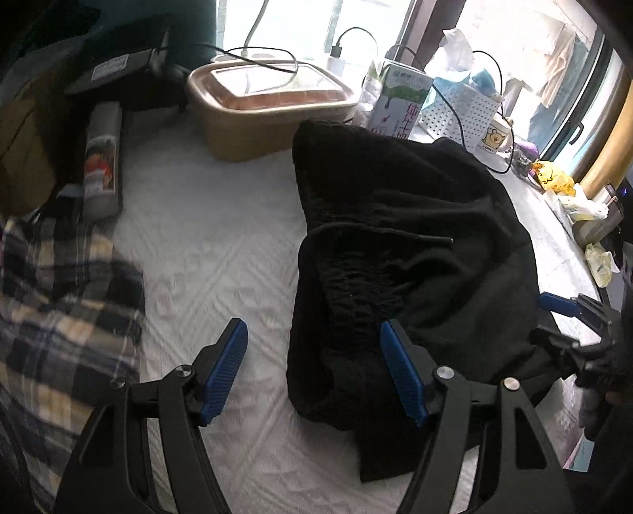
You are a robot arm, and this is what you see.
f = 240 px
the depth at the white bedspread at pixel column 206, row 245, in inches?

About 5.9 in

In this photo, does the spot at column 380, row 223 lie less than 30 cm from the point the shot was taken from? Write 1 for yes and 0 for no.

1

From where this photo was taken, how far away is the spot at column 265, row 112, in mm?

About 155 mm

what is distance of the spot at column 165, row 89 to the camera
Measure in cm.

About 14.6 cm

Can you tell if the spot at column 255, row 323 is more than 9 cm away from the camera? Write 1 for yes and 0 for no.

1

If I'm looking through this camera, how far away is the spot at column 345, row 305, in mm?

About 122 mm

